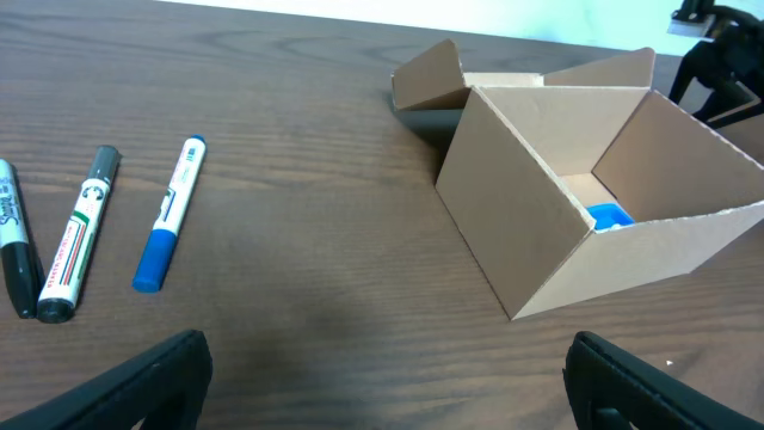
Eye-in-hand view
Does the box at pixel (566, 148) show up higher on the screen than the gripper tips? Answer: yes
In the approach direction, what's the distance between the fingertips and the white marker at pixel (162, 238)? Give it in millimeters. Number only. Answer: 140
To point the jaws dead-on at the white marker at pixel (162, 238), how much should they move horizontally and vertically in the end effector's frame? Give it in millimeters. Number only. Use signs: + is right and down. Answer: (-138, 47)
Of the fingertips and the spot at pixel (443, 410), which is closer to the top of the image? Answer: the fingertips
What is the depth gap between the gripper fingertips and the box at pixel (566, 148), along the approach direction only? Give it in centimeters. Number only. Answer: 29.3
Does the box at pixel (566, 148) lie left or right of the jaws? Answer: right
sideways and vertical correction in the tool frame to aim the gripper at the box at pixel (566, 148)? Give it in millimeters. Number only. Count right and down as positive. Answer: (176, 33)
